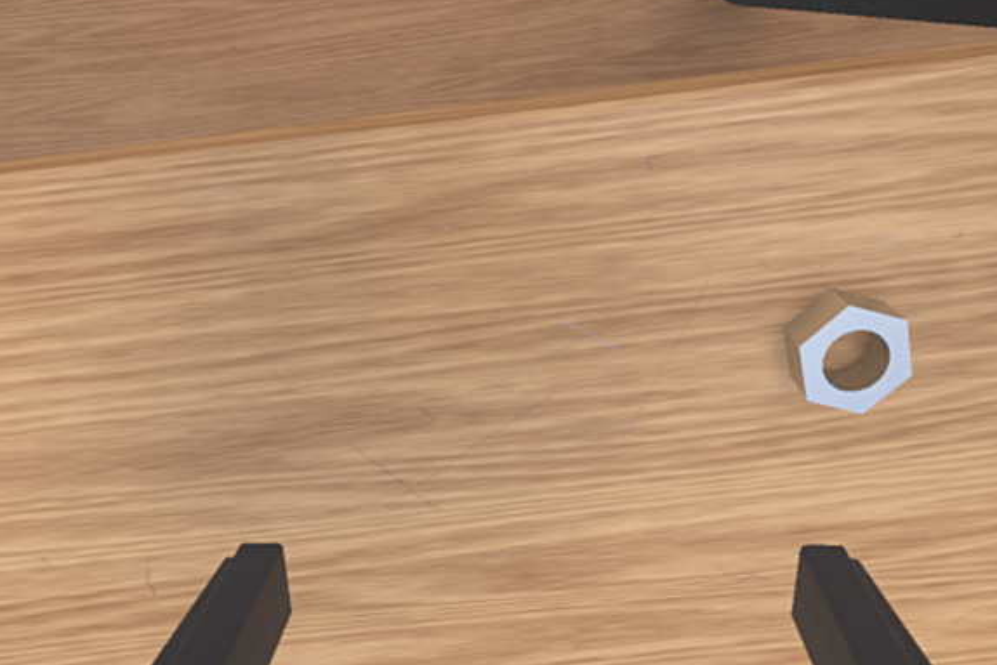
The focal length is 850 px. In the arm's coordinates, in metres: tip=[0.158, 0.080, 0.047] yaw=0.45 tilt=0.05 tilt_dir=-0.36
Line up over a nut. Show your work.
Nut: pixel (864, 372)
Where the gripper would land: (527, 333)
Gap right in the picture ≈ 0.084 m
Gap up in the picture ≈ -0.010 m
Picture right, in the arm's axes = (cos(yaw), sin(yaw)) = (cos(0.45), sin(0.45)) = (0.900, 0.435)
Picture up, in the arm's axes = (-sin(yaw), cos(yaw)) = (-0.435, 0.900)
Move = gap right × picture right + gap up × picture up = 0.084 × (0.900, 0.435) + (-0.010) × (-0.435, 0.900) = (0.080, 0.028) m
Target = tip + move = (0.158, 0.080) + (0.080, 0.028) = (0.238, 0.108) m
Length of the move = √(0.080² + 0.028²) = 0.085 m
Lined up to begin with (within 0.02 m)? 0.085 ≥ 0.02, so no
